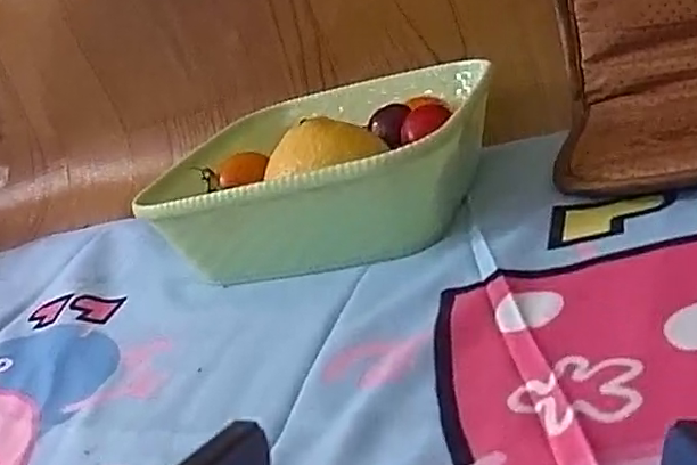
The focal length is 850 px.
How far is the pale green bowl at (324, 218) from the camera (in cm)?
41.5
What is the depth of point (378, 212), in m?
0.376
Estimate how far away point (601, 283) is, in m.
0.316
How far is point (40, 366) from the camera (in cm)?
39.1
